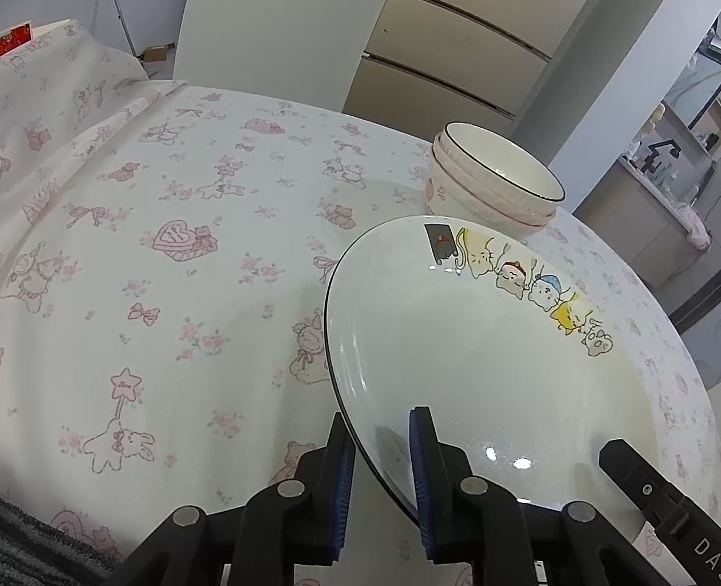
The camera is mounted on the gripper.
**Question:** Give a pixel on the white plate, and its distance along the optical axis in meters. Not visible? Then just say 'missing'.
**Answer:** <471, 355>, 0.184 m

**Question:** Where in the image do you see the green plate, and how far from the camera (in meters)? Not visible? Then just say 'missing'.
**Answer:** missing

